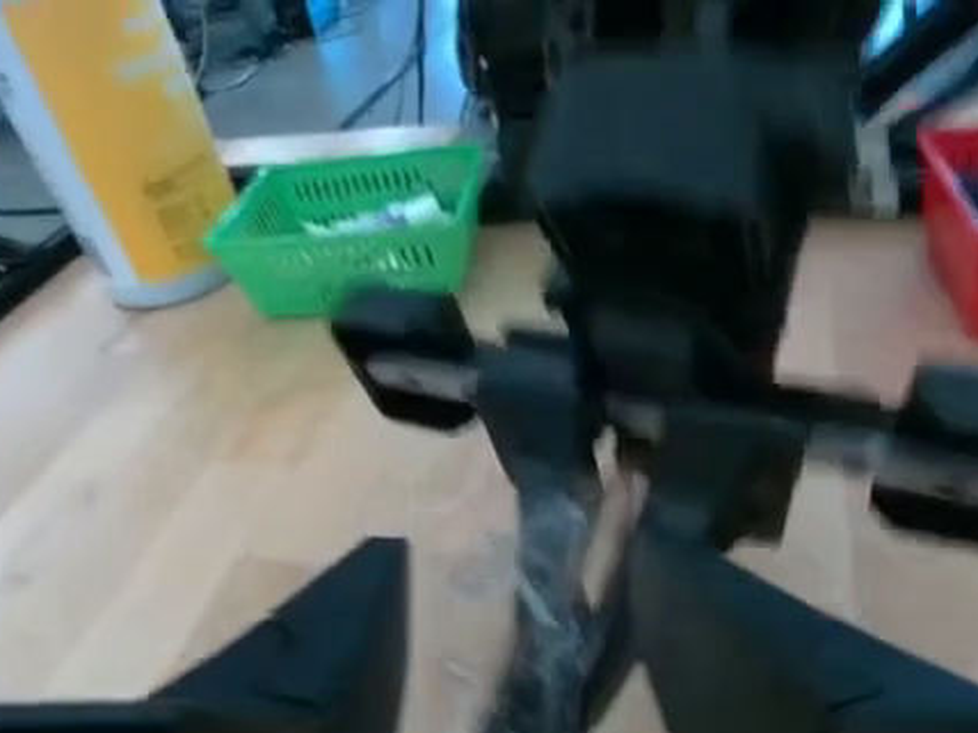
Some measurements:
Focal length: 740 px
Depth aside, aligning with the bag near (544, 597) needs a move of 10 millimetres to the right and 30 millimetres down.
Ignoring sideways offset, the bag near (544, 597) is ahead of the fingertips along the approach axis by 32 millimetres.
